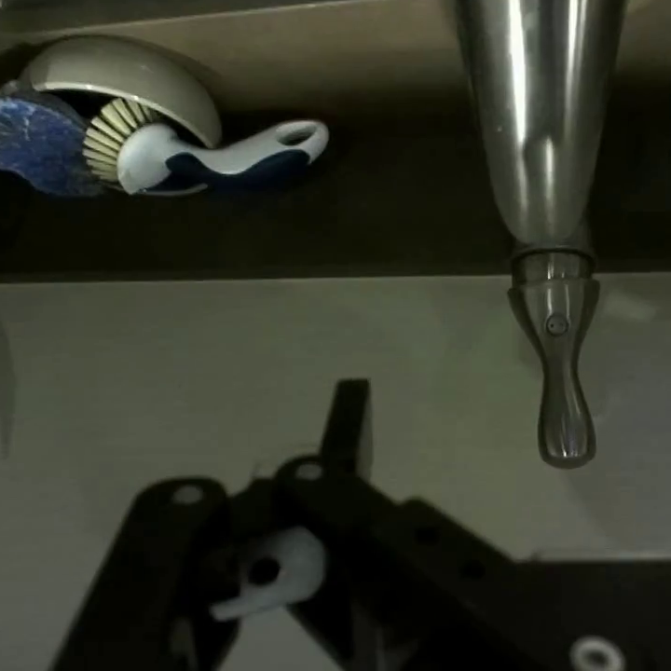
What gripper opening do I need for the handle at (267, 159) (cm)? Leave out the unit.
Answer:
3.4
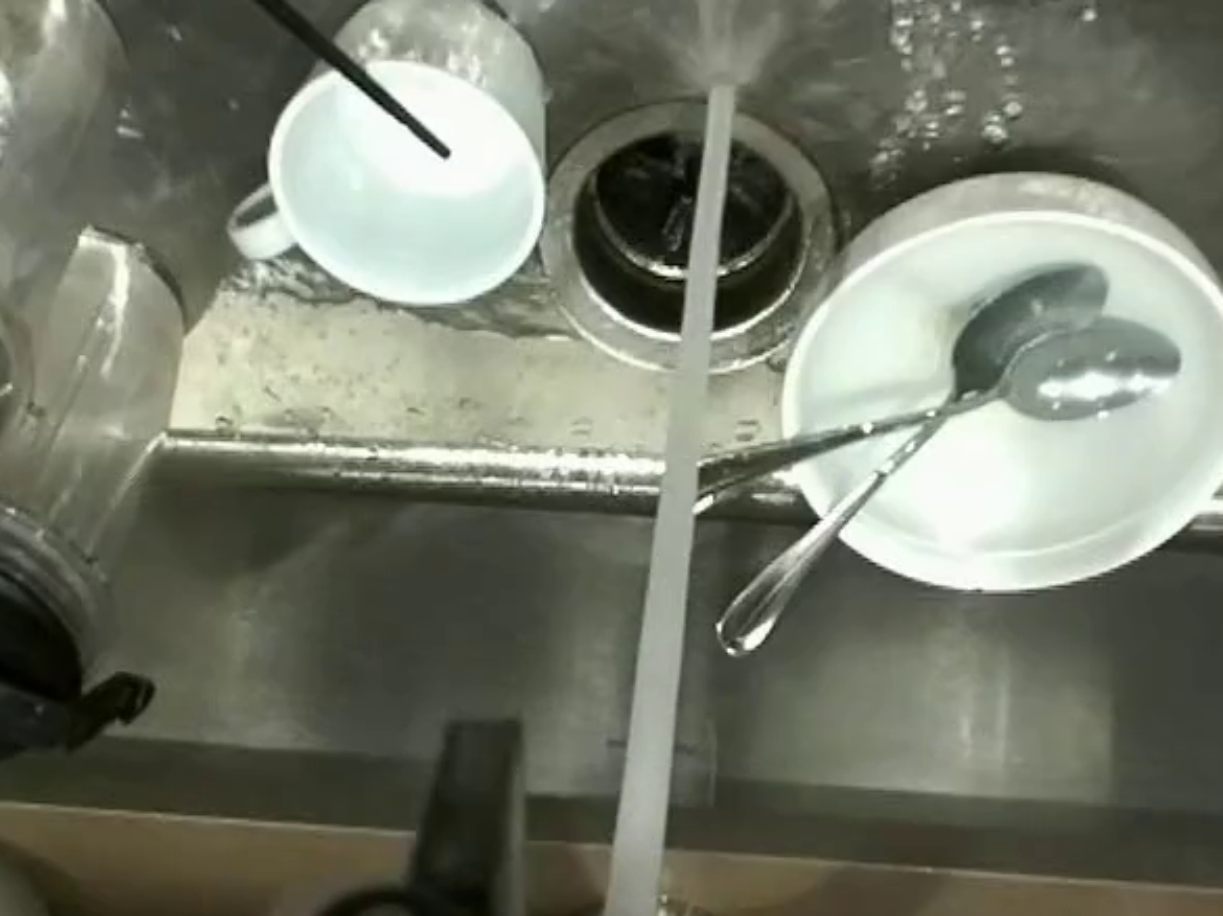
What gripper opening do I need for the cup at (412, 222) (cm)? Leave out the unit.
Answer:
8.7
